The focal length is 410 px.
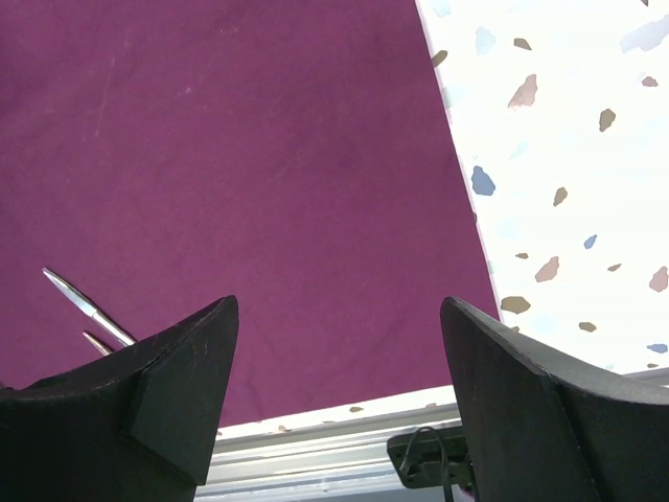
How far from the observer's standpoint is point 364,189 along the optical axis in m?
0.264

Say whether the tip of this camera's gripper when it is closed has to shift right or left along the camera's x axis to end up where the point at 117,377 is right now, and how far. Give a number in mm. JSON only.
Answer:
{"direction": "left", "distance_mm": 41}

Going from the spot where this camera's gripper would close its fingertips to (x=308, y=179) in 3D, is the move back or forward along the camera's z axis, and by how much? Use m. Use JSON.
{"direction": "forward", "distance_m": 0.114}

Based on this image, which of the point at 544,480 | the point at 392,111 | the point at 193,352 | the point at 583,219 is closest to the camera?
the point at 544,480

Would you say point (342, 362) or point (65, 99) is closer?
point (65, 99)

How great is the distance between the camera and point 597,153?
0.789 feet

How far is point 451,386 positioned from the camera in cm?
34.7

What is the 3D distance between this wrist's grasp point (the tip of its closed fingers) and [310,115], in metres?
0.140

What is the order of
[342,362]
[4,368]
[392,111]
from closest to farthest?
[392,111], [342,362], [4,368]

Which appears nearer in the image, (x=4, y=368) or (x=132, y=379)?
(x=132, y=379)

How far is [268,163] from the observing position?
261 millimetres

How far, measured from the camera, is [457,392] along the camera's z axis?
13.1 centimetres

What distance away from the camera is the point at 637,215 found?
0.844ft

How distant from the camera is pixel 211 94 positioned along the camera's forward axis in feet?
0.794

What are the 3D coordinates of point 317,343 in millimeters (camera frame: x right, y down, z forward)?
(-21, 69, 332)

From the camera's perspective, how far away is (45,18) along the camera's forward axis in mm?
229

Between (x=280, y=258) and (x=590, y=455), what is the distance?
24.9 cm

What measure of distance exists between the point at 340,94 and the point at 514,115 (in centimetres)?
10.1

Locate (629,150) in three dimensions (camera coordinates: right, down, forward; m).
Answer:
(0.168, -0.063, 0.238)

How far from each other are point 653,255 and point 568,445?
0.267 meters

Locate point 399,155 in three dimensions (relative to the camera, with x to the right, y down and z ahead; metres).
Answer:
(0.035, -0.062, 0.251)

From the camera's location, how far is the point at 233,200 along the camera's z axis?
0.275 meters

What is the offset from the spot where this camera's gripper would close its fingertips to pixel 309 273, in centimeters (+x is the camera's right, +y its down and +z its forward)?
(-2.2, -0.6, 14.9)

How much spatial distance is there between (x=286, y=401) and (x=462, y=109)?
28.1 cm

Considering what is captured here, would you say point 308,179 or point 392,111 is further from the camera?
point 308,179

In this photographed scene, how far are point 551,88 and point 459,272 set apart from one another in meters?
0.126

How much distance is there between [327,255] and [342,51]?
0.130 meters
